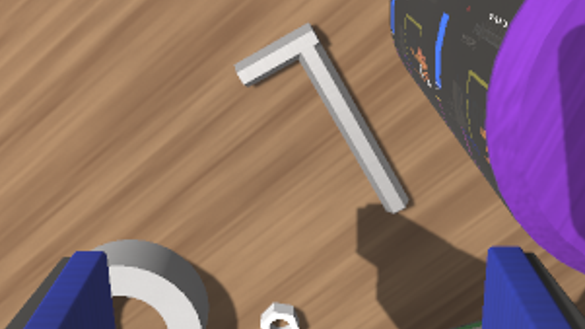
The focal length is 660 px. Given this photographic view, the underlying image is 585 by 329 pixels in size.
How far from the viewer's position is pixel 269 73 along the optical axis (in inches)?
8.54

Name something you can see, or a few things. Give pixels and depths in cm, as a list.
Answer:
- hex key (335, 104): 21.9 cm

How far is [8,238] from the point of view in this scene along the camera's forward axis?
24.5 cm

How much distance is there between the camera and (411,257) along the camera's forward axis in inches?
9.76

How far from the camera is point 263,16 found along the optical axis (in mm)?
216

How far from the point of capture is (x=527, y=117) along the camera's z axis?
0.10 metres

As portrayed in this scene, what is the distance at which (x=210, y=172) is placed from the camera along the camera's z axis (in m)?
0.24

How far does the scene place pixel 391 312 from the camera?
0.26 m
